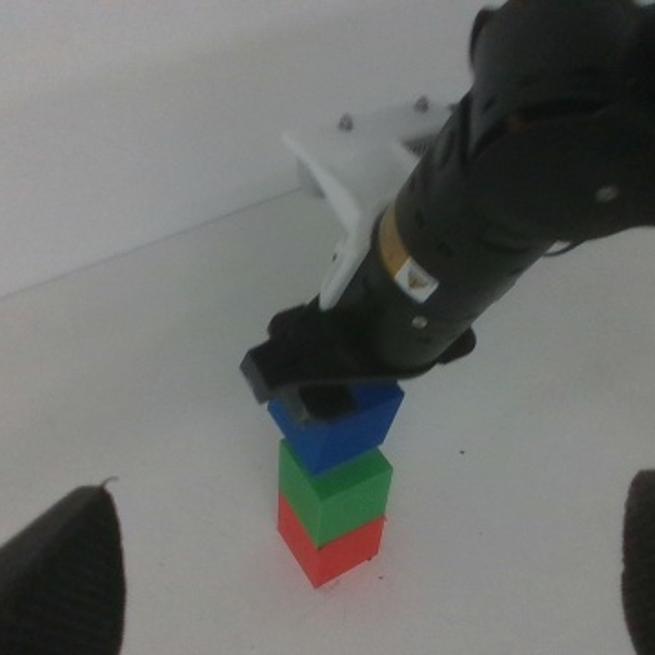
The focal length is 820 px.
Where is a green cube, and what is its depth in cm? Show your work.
Pixel: (335, 499)
Endpoints: (281, 492), (384, 502)
Apparent size = sqrt((384 - 281)^2 + (502 - 492)^2) = 103 px
True size: about 6.3 cm
Distance = focal length * true size / apparent size = 820 * 6.3 / 103 = 50.2 cm
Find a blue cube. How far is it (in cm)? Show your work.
Pixel: (328, 443)
Endpoints: (286, 439), (392, 419)
Apparent size = sqrt((392 - 286)^2 + (439 - 419)^2) = 108 px
True size: about 6.0 cm
Distance = focal length * true size / apparent size = 820 * 6.0 / 108 = 45.6 cm
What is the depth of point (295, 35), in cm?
71.1
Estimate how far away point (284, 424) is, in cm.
45.4
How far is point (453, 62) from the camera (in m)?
0.857
